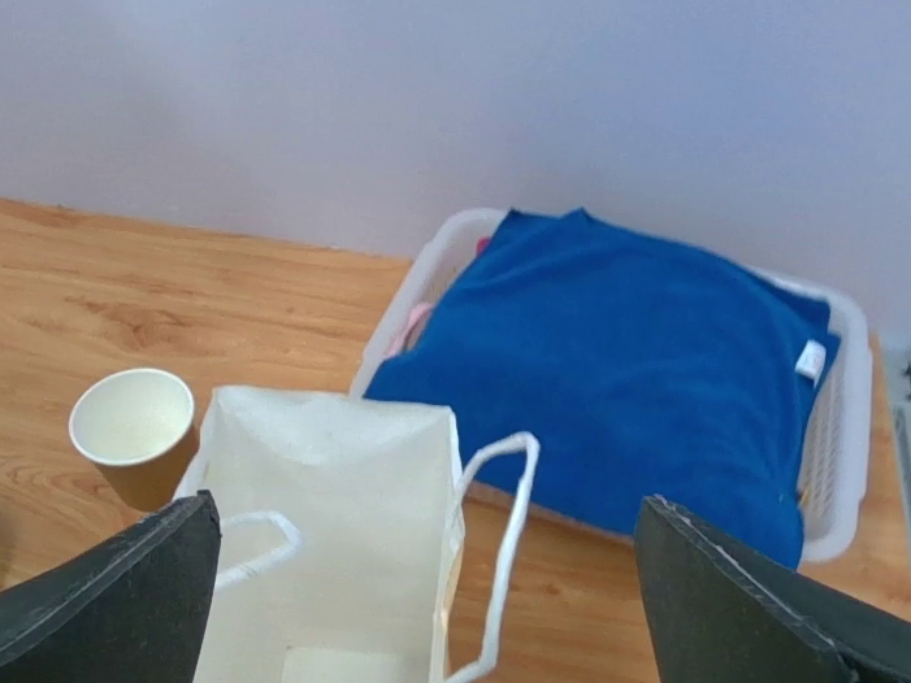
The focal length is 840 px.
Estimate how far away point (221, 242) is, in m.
0.865
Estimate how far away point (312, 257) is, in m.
0.850
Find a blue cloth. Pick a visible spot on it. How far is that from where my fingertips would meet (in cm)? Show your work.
Where the fingertips would meet: pixel (423, 516), depth ≈ 14.9 cm
Blue cloth: pixel (621, 365), depth ≈ 58.3 cm
Ahead = object depth - fingertip depth = 58.3 - 14.9 = 43.4 cm
Right of the fingertips ≈ 13.6 cm
Down from the fingertips ≈ -5.5 cm
Straight-line distance = √(ahead² + right² + down²) = √(43.4² + 13.6² + (-5.5)²) = 45.8 cm
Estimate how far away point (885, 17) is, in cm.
56.9
